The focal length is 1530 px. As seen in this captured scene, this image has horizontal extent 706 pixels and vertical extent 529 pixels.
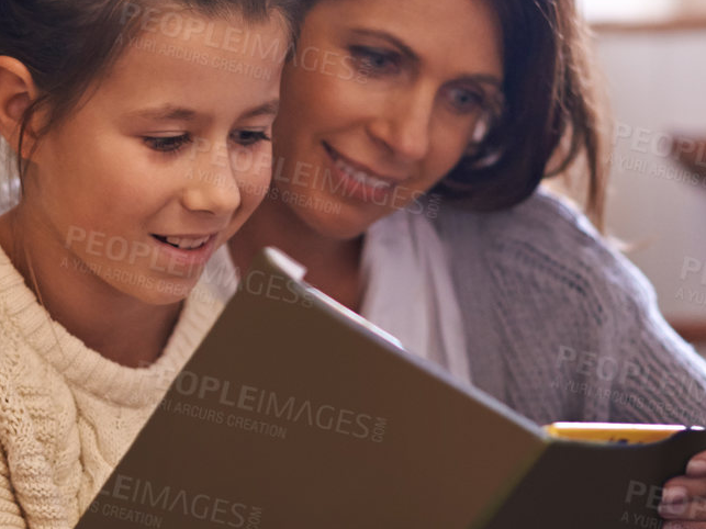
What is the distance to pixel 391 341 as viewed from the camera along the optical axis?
0.78 m

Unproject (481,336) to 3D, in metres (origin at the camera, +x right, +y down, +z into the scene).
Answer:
(0.11, 0.06, 1.38)

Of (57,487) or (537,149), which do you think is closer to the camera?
(57,487)

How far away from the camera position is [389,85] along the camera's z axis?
4.15 feet

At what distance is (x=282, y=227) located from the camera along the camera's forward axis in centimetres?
137

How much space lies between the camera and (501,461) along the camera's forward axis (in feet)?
2.61

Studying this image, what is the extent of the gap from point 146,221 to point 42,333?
112 mm

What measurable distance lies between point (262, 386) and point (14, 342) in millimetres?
336

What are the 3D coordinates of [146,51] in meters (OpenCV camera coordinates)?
(-0.14, -0.15, 1.05)

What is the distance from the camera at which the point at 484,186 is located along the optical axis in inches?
55.2

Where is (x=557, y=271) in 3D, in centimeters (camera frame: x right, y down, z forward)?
(18, 1, 136)

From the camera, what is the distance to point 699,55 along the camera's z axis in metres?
2.34

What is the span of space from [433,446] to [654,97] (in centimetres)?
162

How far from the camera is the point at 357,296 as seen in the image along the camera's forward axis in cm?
139

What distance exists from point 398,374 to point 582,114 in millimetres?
682

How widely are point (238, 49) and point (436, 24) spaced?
0.80 ft

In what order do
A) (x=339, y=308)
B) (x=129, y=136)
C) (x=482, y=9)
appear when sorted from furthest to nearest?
(x=482, y=9)
(x=129, y=136)
(x=339, y=308)

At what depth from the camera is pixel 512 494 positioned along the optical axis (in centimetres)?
82

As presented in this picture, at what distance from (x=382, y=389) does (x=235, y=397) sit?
8 cm

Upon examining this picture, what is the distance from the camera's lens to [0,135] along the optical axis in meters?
1.19

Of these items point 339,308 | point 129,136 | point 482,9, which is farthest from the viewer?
point 482,9

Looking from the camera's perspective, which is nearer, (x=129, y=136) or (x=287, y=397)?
(x=287, y=397)
